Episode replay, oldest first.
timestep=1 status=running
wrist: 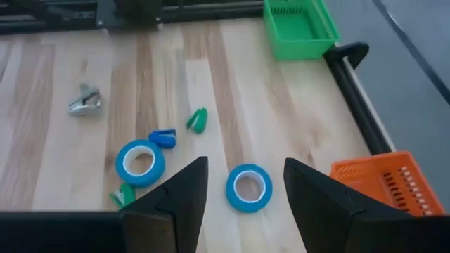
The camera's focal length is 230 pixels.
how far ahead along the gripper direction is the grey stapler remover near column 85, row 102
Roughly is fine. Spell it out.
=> Twenty-five centimetres.
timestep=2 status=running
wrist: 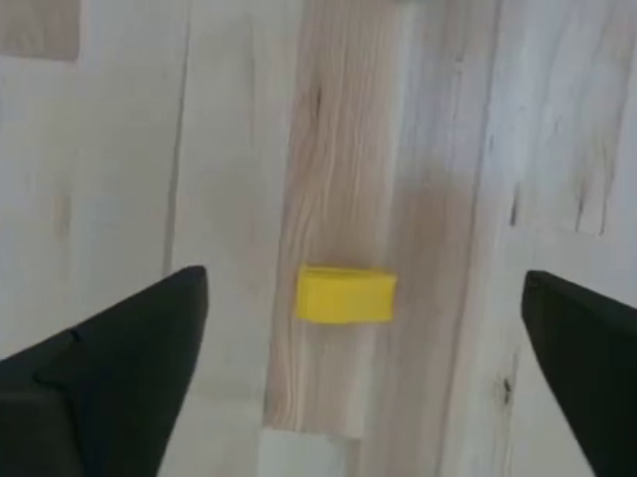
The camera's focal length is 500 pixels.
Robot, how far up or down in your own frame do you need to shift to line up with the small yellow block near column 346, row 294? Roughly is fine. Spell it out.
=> Four centimetres down.
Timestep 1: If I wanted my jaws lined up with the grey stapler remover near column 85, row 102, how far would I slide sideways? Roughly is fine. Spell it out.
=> Twenty-three centimetres left.
